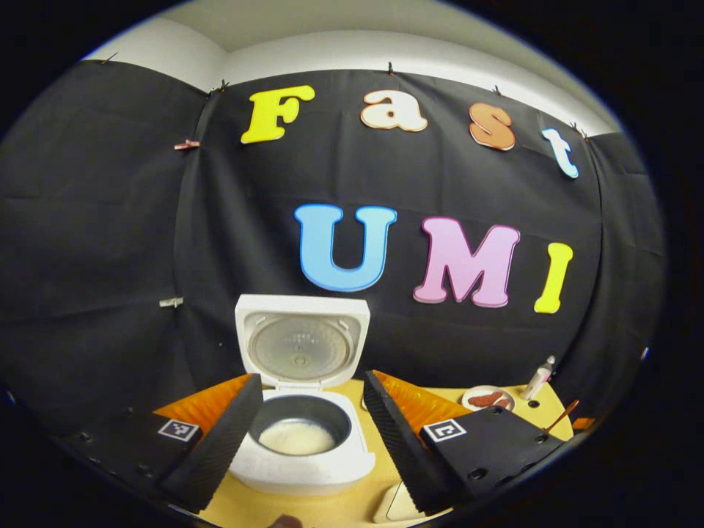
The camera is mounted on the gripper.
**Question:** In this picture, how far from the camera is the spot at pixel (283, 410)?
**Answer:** 41.6 centimeters

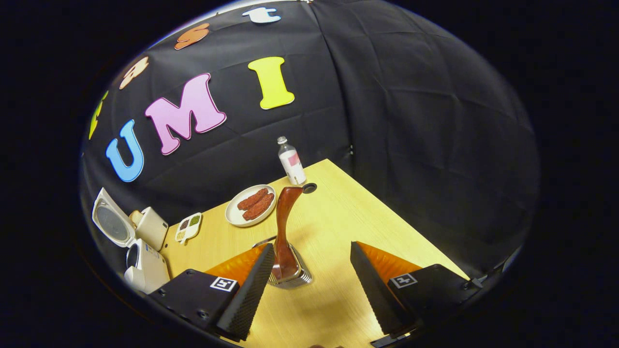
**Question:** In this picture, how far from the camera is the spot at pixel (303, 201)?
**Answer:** 47.7 centimeters

